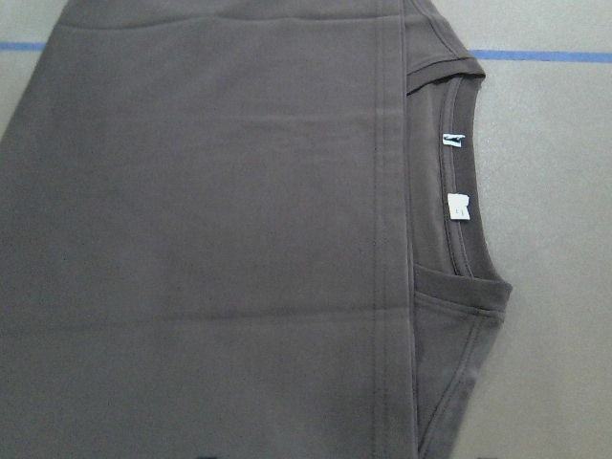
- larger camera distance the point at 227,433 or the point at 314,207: The point at 314,207
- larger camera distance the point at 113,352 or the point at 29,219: The point at 29,219
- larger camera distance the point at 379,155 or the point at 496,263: The point at 379,155
